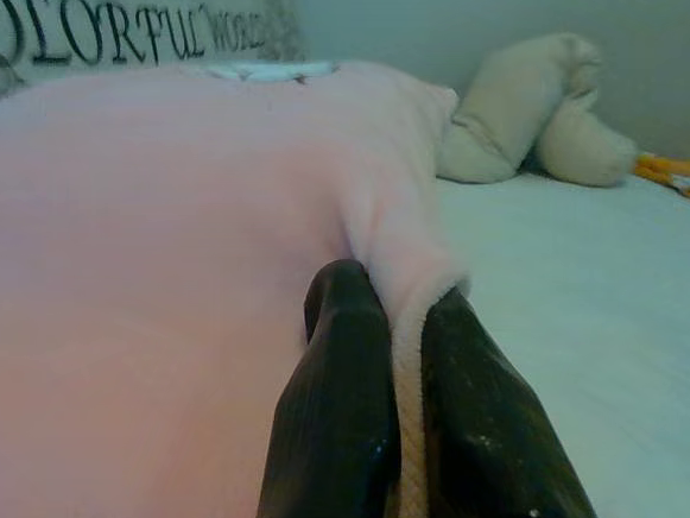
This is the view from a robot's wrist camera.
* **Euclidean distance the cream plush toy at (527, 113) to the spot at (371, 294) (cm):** 100
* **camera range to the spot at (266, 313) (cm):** 11
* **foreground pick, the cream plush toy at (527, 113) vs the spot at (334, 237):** spot at (334, 237)
